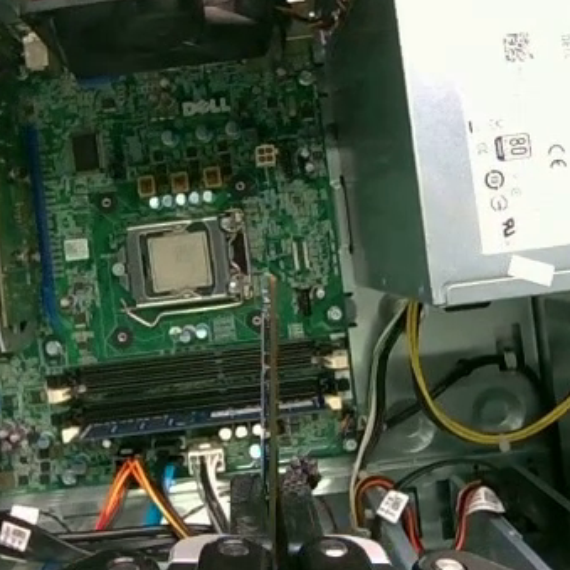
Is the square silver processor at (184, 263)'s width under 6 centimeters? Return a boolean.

true

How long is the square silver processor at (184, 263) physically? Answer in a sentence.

It's about 6.7 centimeters long.

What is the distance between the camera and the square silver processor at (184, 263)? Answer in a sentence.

It's 36.4 centimeters away.

